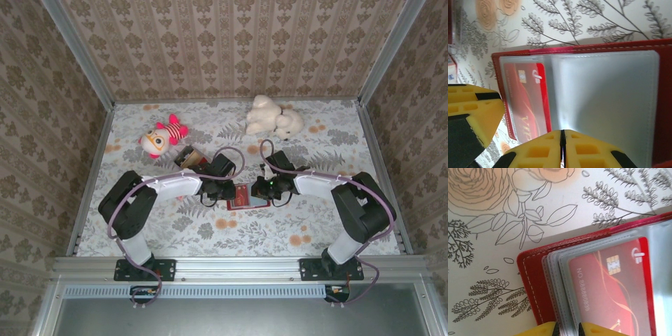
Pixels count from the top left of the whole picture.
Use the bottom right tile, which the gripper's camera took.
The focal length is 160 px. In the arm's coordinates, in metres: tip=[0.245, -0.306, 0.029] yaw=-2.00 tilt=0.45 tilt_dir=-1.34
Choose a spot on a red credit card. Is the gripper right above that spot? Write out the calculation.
Red credit card: pixel (611, 294)
Going straight down, the gripper lands at: (566, 324)
Offset right in the picture ≈ 0.029 m
Offset up in the picture ≈ 0.016 m
Picture right, in the arm's axes = (cos(yaw), sin(yaw)) = (cos(-2.00), sin(-2.00)) = (-0.416, -0.909)
Picture up, in the arm's axes = (-sin(yaw), cos(yaw)) = (0.909, -0.416)
Move = offset right × picture right + offset up × picture up = 0.029 × (-0.416, -0.909) + 0.016 × (0.909, -0.416) = (0.002, -0.033) m
New position = tip + move = (0.245, -0.306) + (0.002, -0.033) = (0.247, -0.339) m
Distance to move = √(0.002² + (-0.033)²) = 0.033 m
Lined up (within 0.02 m)? 0.033 ≥ 0.02, so no
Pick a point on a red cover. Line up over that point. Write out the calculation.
Red cover: pixel (533, 278)
Going straight down, the gripper lands at: (566, 324)
Offset right in the picture ≈ -0.017 m
Offset up in the picture ≈ 0.030 m
Picture right, in the arm's axes = (cos(yaw), sin(yaw)) = (cos(-2.00), sin(-2.00)) = (-0.416, -0.909)
Picture up, in the arm's axes = (-sin(yaw), cos(yaw)) = (0.909, -0.416)
Move = offset right × picture right + offset up × picture up = -0.017 × (-0.416, -0.909) + 0.030 × (0.909, -0.416) = (0.034, 0.003) m
New position = tip + move = (0.245, -0.306) + (0.034, 0.003) = (0.279, -0.303) m
Distance to move = √(0.034² + 0.003²) = 0.034 m
Lined up before moving (within 0.02 m)? 0.034 ≥ 0.02, so no
